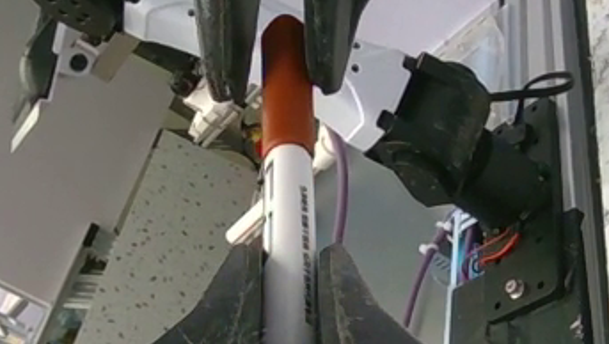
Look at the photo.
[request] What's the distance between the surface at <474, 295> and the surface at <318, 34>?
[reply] Around 46.9 cm
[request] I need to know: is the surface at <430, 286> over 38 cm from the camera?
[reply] Yes
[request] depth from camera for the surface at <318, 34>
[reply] Around 16.4 cm
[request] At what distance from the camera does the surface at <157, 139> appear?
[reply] Around 282.8 cm
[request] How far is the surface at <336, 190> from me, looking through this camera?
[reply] Around 93.0 cm
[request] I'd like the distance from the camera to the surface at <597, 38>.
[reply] Around 64.7 cm
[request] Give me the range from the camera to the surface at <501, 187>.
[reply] Around 57.3 cm
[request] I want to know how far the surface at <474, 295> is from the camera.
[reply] Around 59.8 cm
